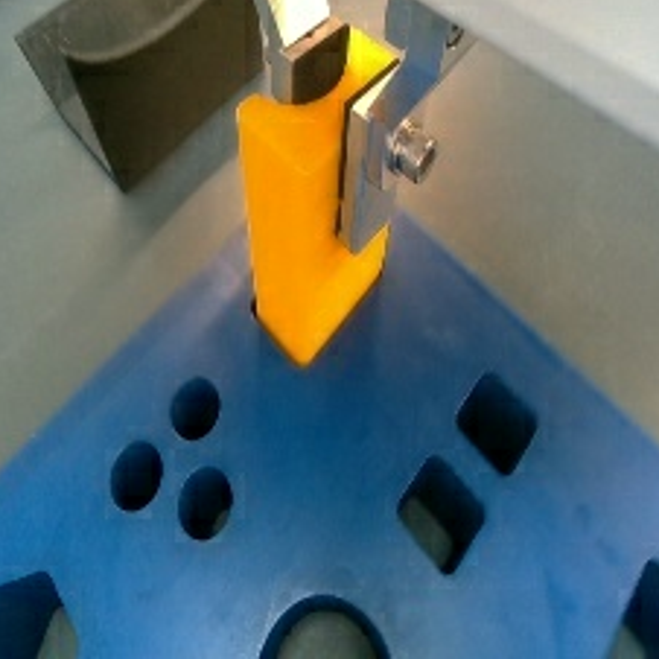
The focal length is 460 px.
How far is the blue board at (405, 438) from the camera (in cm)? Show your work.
True size ≈ 21.8 cm
Endpoints: (36, 438), (645, 438)
Apparent size = 645 - 36 = 609 px
Distance = focal length * true size / apparent size = 460 * 21.8 / 609 = 16.5 cm
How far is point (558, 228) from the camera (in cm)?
25.8
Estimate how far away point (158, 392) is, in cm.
17.2
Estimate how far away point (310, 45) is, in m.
0.124
